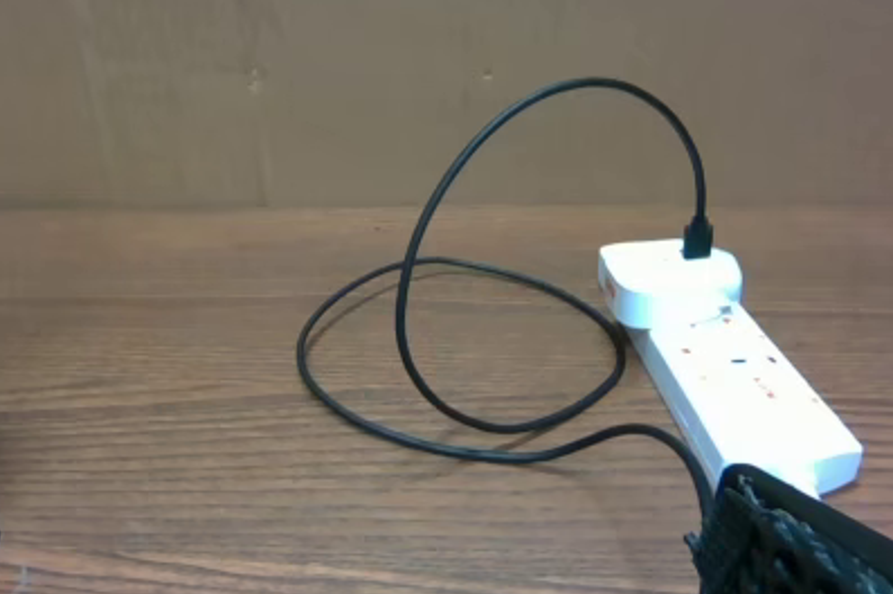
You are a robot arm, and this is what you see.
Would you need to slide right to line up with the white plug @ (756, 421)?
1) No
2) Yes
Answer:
2
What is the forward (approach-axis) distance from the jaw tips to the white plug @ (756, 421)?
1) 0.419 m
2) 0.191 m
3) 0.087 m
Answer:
2
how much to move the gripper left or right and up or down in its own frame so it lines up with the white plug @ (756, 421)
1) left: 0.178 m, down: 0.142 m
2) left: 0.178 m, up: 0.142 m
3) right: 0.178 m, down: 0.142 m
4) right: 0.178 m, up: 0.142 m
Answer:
3
